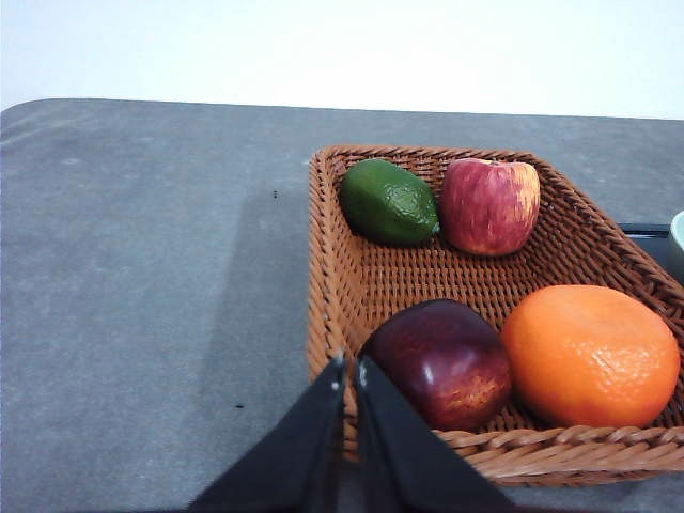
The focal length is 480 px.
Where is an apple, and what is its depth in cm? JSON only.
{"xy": [487, 198], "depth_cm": 33.0}
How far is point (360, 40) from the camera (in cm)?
64.7
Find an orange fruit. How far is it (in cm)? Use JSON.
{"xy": [594, 357], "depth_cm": 20.7}
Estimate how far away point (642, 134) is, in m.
0.689
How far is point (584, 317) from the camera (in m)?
0.223
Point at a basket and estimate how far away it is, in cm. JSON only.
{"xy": [361, 280], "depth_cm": 33.2}
